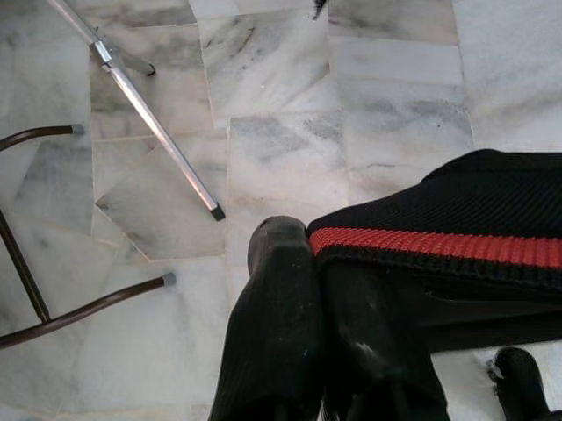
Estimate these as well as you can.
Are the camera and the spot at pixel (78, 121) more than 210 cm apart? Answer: No.
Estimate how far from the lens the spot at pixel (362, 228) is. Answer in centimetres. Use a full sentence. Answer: Looking through the camera, the spot at pixel (362, 228) is about 8.0 cm away.
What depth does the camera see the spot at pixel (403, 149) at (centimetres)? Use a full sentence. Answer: From the viewpoint of this photo, the spot at pixel (403, 149) is 77.5 cm away.
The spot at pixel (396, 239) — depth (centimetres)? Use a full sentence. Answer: The spot at pixel (396, 239) appears at a camera distance of 7.1 cm.
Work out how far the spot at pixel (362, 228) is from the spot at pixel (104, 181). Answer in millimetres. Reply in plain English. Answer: Straight-line distance, the spot at pixel (362, 228) to the spot at pixel (104, 181): 866 mm.
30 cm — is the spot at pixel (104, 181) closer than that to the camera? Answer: No.
